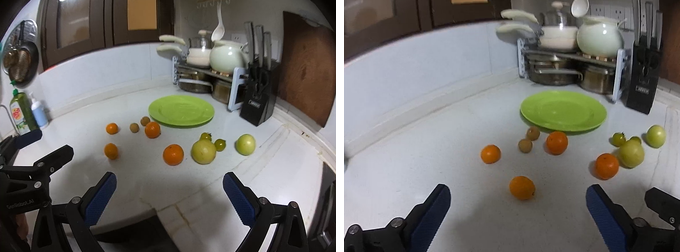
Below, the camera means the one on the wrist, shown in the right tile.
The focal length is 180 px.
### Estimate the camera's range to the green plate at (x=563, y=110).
About 45.0 cm

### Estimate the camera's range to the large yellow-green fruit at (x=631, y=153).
About 25.4 cm

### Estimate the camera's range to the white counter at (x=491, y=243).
About 19.2 cm

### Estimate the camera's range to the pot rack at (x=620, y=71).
About 41.4 cm

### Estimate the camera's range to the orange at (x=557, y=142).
About 30.4 cm

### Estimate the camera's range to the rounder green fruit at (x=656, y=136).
About 29.2 cm

